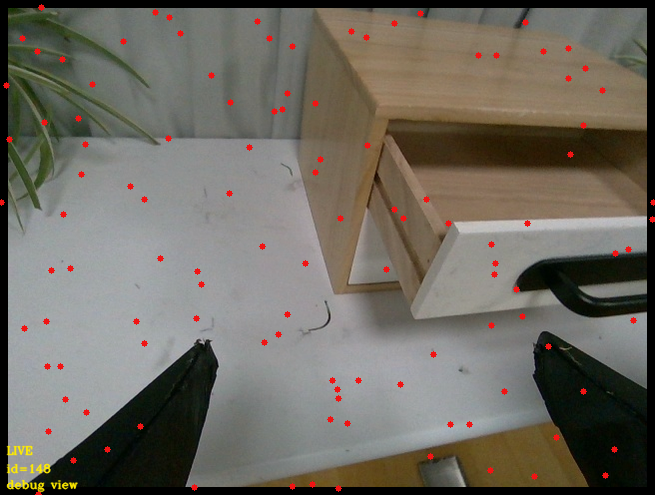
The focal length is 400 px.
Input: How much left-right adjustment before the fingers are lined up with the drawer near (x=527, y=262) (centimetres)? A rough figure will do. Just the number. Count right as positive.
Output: 11
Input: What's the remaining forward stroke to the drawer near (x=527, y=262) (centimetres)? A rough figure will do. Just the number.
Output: 12
